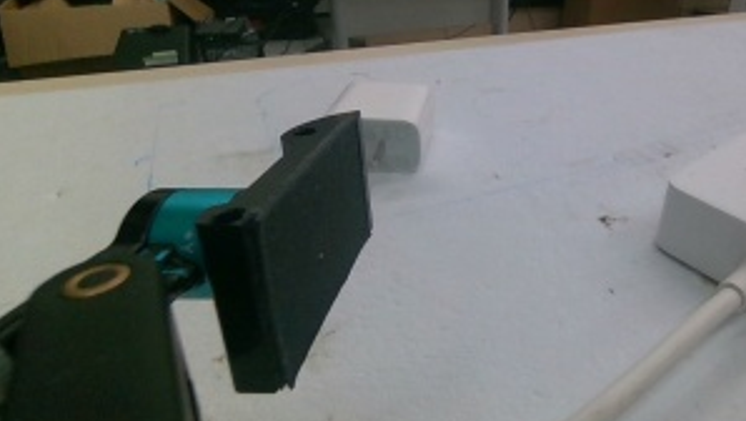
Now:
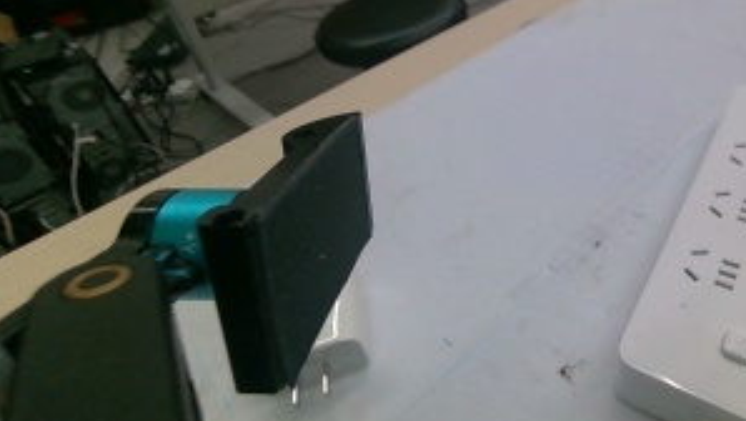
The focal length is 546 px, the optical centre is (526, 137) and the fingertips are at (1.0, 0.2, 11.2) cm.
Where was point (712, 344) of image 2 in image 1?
out of view
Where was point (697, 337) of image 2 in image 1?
out of view
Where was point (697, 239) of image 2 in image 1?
out of view
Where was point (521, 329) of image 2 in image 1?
[572, 185]
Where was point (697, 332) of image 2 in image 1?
out of view
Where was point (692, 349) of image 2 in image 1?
out of view
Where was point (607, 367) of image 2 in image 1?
[648, 227]
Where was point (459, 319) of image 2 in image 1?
[513, 166]
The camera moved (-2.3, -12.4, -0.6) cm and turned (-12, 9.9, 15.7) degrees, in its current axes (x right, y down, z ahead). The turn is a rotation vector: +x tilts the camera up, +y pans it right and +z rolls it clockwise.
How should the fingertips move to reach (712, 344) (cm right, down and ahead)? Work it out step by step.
Match in image 1: out of view, so can't triangulate
Depth ≈ 21.7 cm
Right of the camera = (x - centre x) · depth / focal length = (712 - 526) · 21.7 / 546 = 7.4 cm
Down from the camera = (y - centre y) · depth / focal length = (344 - 137) · 21.7 / 546 = 8.2 cm
Offset = (right, down, depth) - fingertips = (7.4, 8.2, 21.7) - (1.0, 0.2, 11.2) = (6.4, 8.0, 10.5) cm
If I closed now, would that point be between the fingertips? no
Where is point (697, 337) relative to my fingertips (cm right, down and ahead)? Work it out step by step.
Match in image 1: out of view, so can't triangulate
Depth ≈ 22.0 cm
Right of the camera = (x - centre x) · depth / focal length = (697 - 526) · 22.0 / 546 = 6.9 cm
Down from the camera = (y - centre y) · depth / focal length = (337 - 137) · 22.0 / 546 = 8.1 cm
Offset = (right, down, depth) - fingertips = (6.9, 8.1, 22.0) - (1.0, 0.2, 11.2) = (5.9, 7.9, 10.8) cm
If I closed now, would that point be between the fingertips? no
